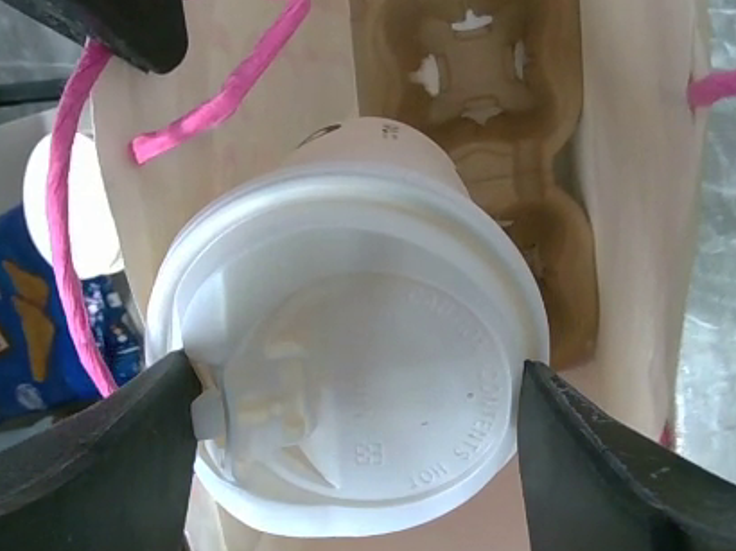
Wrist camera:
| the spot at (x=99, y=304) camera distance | 0.529 m |
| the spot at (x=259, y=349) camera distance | 0.140 m |
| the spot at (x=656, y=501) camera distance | 0.075 m |
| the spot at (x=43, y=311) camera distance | 0.569 m |
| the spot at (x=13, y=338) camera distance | 0.606 m |
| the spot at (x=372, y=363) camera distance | 0.143 m |
